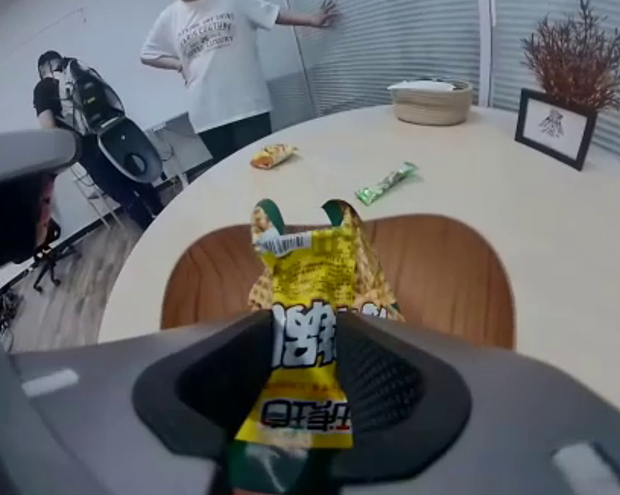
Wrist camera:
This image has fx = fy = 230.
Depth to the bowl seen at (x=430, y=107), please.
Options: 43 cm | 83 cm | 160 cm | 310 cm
43 cm
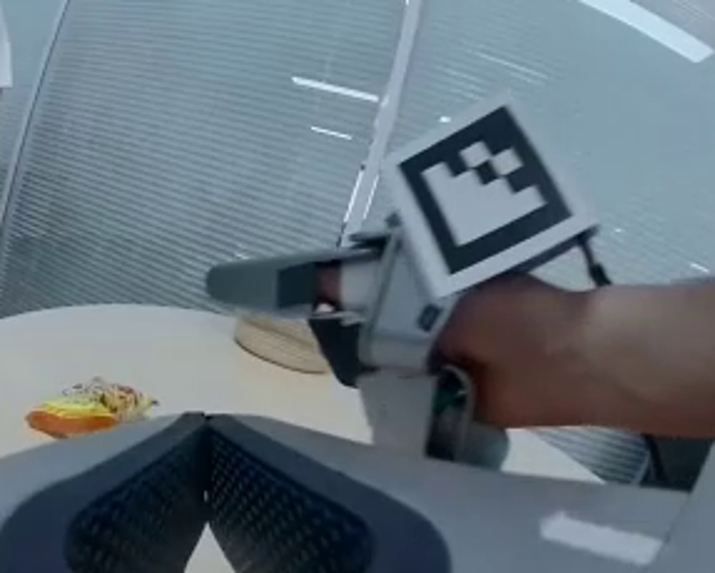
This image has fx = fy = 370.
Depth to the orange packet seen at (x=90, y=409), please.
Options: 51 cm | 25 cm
25 cm
